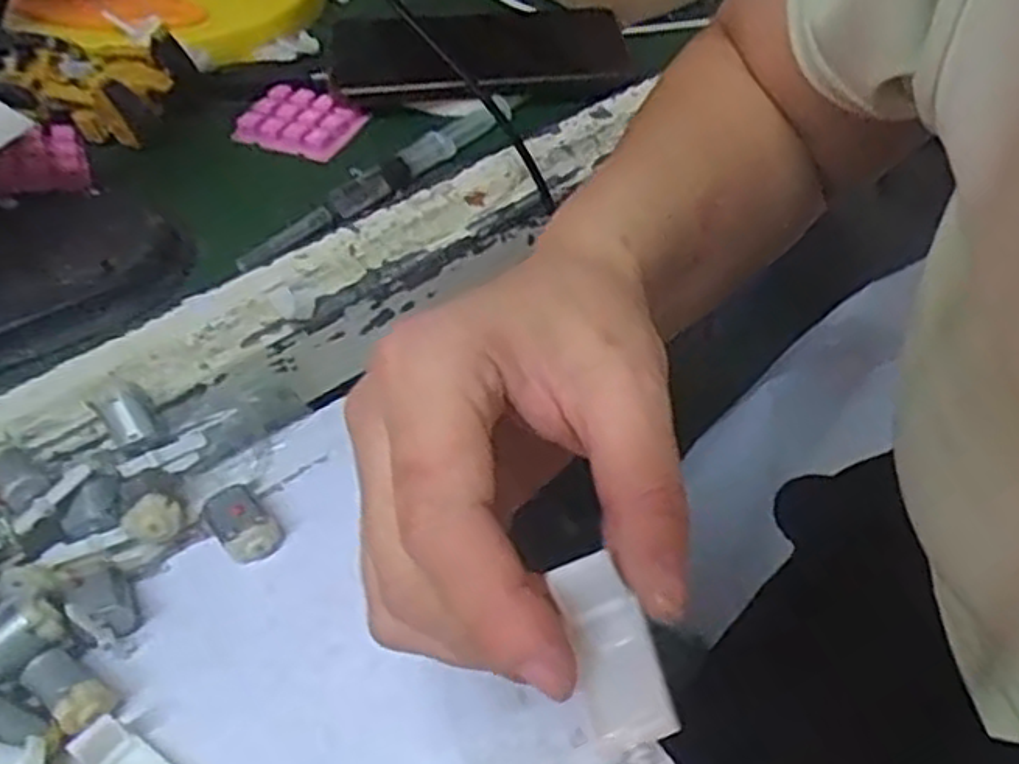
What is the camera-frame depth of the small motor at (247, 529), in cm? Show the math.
Opposite edges: (216, 492), (269, 556)
True size across the view ≈ 3.1 cm
Size in pixels = sqrt((269 - 216)^2 + (556 - 492)^2) = 83 px
Focal length ≈ 940 px
Depth = focal length * true size / size in pixels = 940 * 3.1 / 83 = 35.1 cm
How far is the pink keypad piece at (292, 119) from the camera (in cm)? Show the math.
Opposite edges: (246, 109), (356, 135)
True size across the view ≈ 6.2 cm
Size in pixels = sqrt((356 - 246)^2 + (135 - 109)^2) = 113 px
Depth = focal length * true size / size in pixels = 940 * 6.2 / 113 = 51.6 cm
